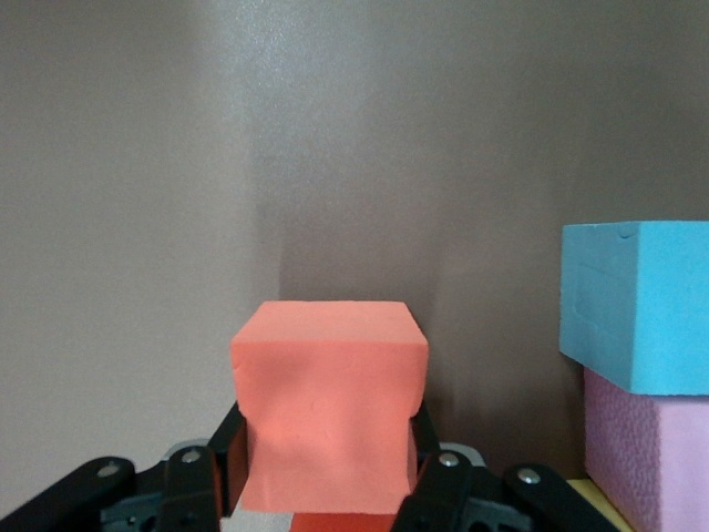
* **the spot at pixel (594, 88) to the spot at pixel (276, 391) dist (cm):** 19.2
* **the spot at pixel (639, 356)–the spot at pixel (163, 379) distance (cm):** 20.7
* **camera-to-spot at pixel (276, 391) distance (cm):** 13.3
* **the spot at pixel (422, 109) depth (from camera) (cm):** 19.9
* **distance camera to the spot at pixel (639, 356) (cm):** 14.9
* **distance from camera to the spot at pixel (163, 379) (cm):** 21.2
